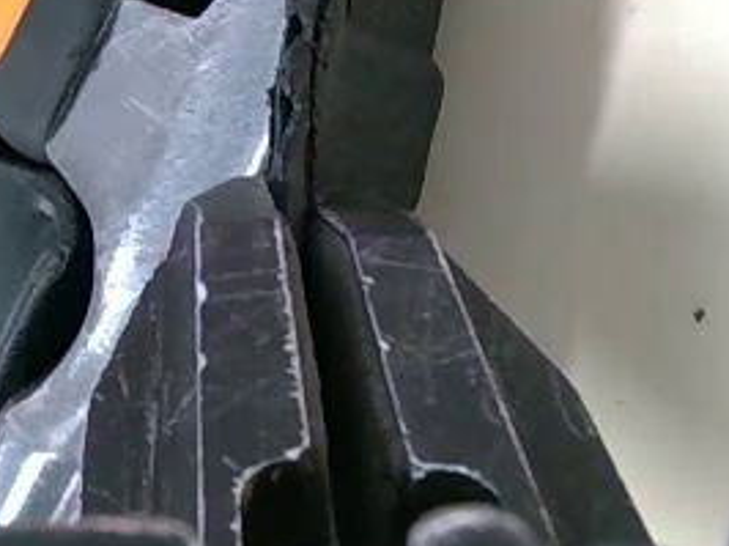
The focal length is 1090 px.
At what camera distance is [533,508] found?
63 millimetres

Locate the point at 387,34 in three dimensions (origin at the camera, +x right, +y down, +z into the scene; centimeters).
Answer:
(0.2, -2.6, 11.7)

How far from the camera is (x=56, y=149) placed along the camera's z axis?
124 mm

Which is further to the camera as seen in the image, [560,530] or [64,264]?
[64,264]

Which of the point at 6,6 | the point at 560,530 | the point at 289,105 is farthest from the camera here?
the point at 6,6

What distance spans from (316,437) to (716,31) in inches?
3.21

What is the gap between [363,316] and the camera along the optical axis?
0.075 m

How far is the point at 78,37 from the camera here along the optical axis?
0.124 metres

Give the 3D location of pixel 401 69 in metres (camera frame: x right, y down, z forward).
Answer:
(0.004, -0.022, 0.119)

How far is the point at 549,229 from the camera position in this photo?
0.428ft

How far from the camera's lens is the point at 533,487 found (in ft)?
0.210

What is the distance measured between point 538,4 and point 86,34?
0.056 metres

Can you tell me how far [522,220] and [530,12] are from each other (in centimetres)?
2.7

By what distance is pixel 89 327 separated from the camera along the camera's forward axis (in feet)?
0.400

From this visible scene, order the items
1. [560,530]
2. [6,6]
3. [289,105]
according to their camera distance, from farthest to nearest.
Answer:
[6,6] > [289,105] > [560,530]

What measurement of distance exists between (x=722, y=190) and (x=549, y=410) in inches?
2.34

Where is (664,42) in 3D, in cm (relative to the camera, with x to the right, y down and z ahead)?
(3.3, -2.6, 12.7)

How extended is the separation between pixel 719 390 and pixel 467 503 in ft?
0.200

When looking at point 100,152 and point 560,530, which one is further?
point 100,152

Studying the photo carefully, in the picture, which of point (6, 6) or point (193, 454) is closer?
point (193, 454)

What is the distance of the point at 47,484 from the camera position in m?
0.122

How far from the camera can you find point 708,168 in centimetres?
12.2
